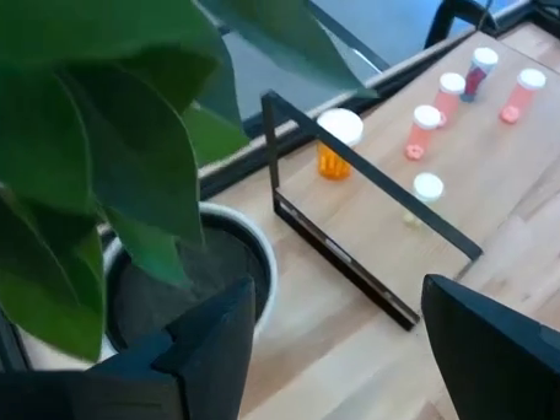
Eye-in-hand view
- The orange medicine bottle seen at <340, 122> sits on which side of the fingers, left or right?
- Confirmed: right.
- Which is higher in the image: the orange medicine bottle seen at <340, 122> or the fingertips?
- The orange medicine bottle seen at <340, 122> is higher in the image.
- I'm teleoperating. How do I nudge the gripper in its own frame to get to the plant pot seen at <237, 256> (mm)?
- The TCP reaches the plant pot seen at <237, 256> after a tool-frame translation of 62 mm to the left, 76 mm down and 192 mm forward.
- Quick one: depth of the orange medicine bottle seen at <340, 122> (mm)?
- I'd estimate 391 mm.
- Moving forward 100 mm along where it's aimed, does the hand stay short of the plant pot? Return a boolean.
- true
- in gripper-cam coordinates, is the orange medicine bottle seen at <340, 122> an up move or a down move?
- Go up to aim at the orange medicine bottle seen at <340, 122>.
